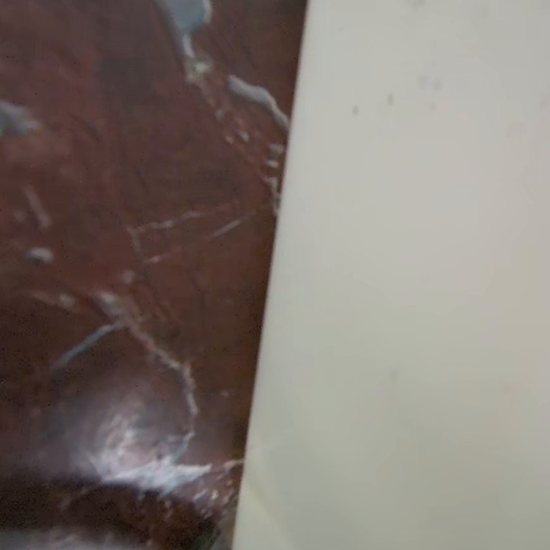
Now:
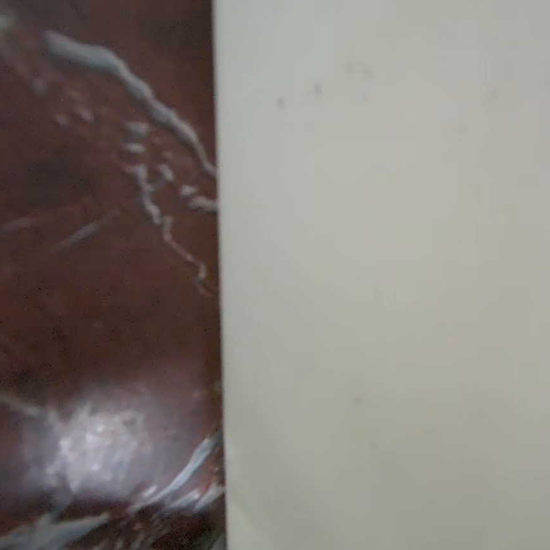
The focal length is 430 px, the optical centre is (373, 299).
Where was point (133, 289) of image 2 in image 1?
[255, 276]
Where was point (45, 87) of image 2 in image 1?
[222, 115]
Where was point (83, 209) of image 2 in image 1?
[232, 208]
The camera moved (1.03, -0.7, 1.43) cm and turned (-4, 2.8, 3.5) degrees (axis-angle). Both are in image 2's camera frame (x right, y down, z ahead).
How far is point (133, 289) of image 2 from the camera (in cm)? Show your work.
Match in image 1: (255, 276)
Lens distortion: small
Without the rotation = (255, 276) rotated by (4, -2.8, -3.5) degrees = (229, 253)
Shift in x = 229 - 133 = 96 px
Pixels from centre = 229 - 373 = -144 px
Depth = (focal length · move right - pixels from centre · move ahead) / shift = (430 · 1.03 - (-144) · 1.43) / 96 = (442.9 - (-205.92)) / 96 = 648.82 / 96 = 6.8 cm
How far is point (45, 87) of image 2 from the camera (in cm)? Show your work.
Match in image 1: (222, 115)
Lens distortion: small, but non-square pixels can throw off triangulation
Estimated depth ≈ 5.2 cm
